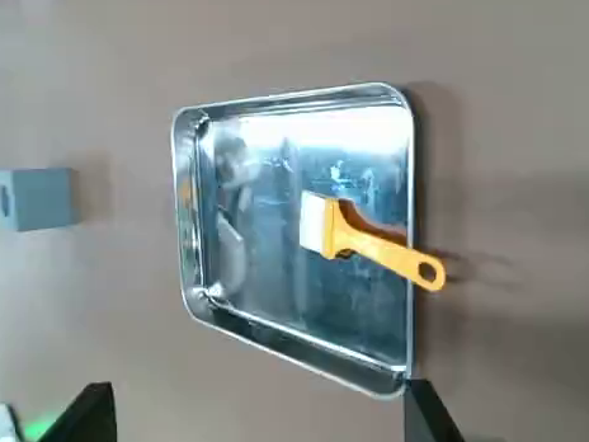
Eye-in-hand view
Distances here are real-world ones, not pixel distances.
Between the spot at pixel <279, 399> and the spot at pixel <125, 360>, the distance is 32.5 cm.
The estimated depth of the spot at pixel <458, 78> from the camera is 27.9 cm.
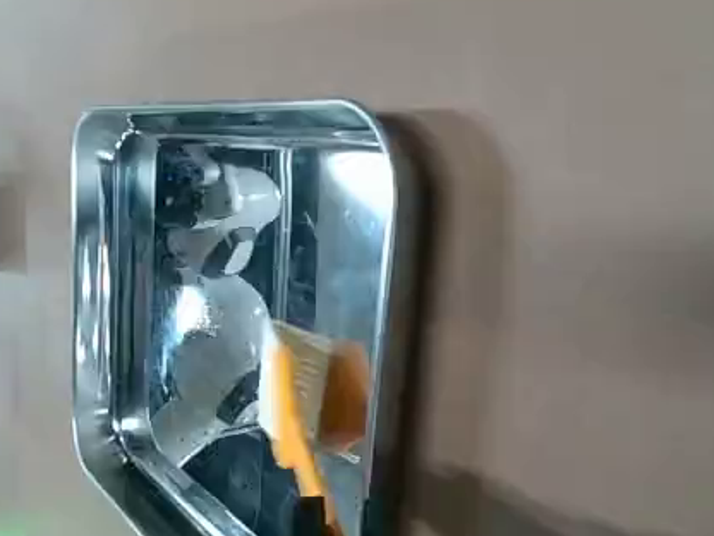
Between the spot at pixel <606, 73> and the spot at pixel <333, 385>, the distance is 11.9 cm.
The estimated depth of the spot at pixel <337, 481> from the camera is 22.3 cm.
